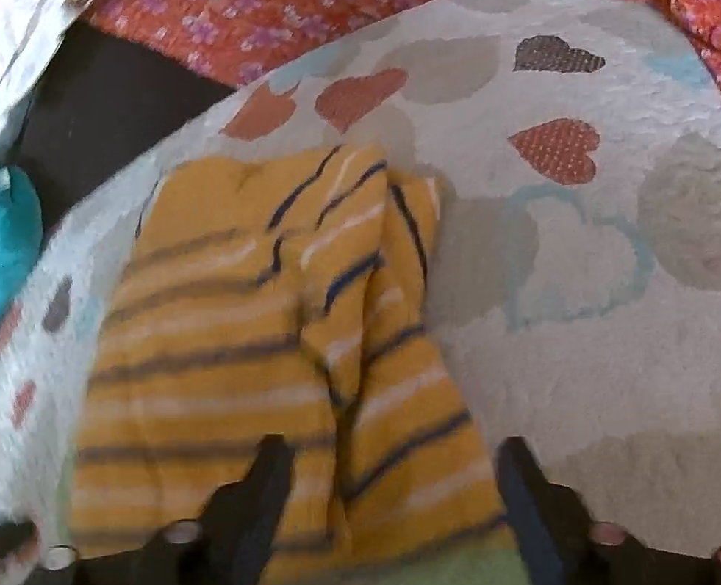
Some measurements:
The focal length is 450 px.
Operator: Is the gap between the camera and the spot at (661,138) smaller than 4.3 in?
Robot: no
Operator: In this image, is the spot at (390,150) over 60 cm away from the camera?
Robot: no
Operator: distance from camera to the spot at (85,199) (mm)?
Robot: approximately 573 mm
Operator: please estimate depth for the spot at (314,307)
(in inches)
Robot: approximately 7.4 in
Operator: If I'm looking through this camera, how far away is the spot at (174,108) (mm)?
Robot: approximately 508 mm
